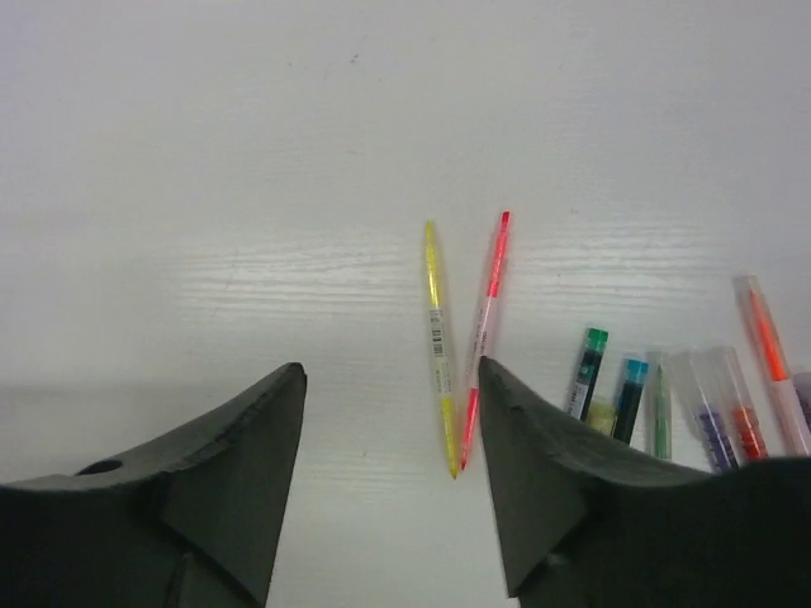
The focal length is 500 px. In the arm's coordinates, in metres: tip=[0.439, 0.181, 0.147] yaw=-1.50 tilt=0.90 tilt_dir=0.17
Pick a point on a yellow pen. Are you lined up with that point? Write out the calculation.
Yellow pen: at (440, 341)
Going straight down, the gripper lands at: (428, 349)
Error right in the picture ≈ 0.007 m
Error up in the picture ≈ 0.003 m
Picture right, in the arm's axes = (cos(yaw), sin(yaw)) = (cos(-1.50), sin(-1.50)) = (0.071, -0.997)
Picture up, in the arm's axes = (-sin(yaw), cos(yaw)) = (0.997, 0.071)
Move = error right × picture right + error up × picture up = 0.007 × (0.071, -0.997) + 0.003 × (0.997, 0.071) = (0.003, -0.007) m
New position = tip + move = (0.439, 0.181) + (0.003, -0.007) = (0.442, 0.174) m
Distance to move = √(0.003² + (-0.007)²) = 0.008 m
Lined up (within 0.02 m)? 0.008 < 0.02, so yes
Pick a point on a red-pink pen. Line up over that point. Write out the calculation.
Red-pink pen: at (485, 329)
Going straight down, the gripper lands at: (428, 349)
Error right in the picture ≈ 0.031 m
Error up in the picture ≈ 0.010 m
Picture right, in the arm's axes = (cos(yaw), sin(yaw)) = (cos(-1.50), sin(-1.50)) = (0.071, -0.997)
Picture up, in the arm's axes = (-sin(yaw), cos(yaw)) = (0.997, 0.071)
Move = error right × picture right + error up × picture up = 0.031 × (0.071, -0.997) + 0.010 × (0.997, 0.071) = (0.012, -0.030) m
New position = tip + move = (0.439, 0.181) + (0.012, -0.030) = (0.451, 0.151) m
Distance to move = √(0.012² + (-0.030)²) = 0.032 m
Lined up already (within 0.02 m)? 0.032 ≥ 0.02, so no
